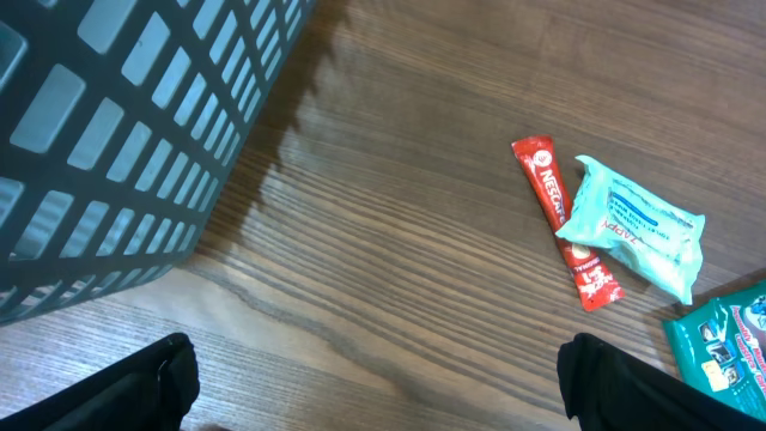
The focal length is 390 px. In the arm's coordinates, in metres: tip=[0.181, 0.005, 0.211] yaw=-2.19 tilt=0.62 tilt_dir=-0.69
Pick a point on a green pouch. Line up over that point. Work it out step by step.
Green pouch: at (716, 339)
Where the gripper would land: (369, 301)
Error right in the picture ≈ 0.282 m
Error up in the picture ≈ -0.030 m
Picture right, in the arm's axes = (cos(yaw), sin(yaw)) = (cos(-2.19), sin(-2.19)) = (-0.580, -0.814)
Picture up, in the arm's axes = (-sin(yaw), cos(yaw)) = (0.814, -0.580)
Move = error right × picture right + error up × picture up = 0.282 × (-0.580, -0.814) + (-0.030) × (0.814, -0.580) = (-0.188, -0.212) m
Goal = tip + move = (0.181, 0.005) + (-0.188, -0.212) = (-0.007, -0.207) m
Distance to move = √((-0.188)² + (-0.212)²) = 0.283 m
Lined up before moving (within 0.02 m)? 0.283 ≥ 0.02, so no
